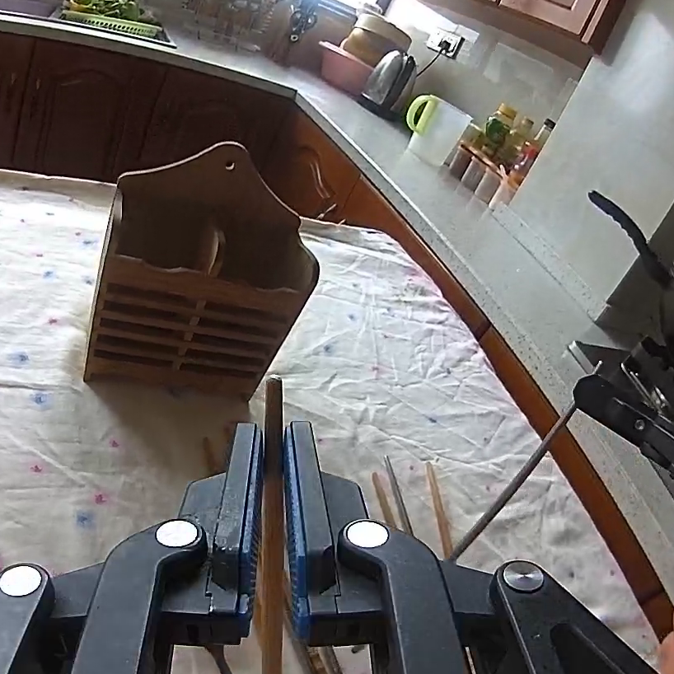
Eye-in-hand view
Q1. I'm curious how wide the slatted wooden utensil holder is. A rough figure will do.
A1. 6 inches.

Q2. The slatted wooden utensil holder — depth? A rough figure will do.
A2. 13 inches.

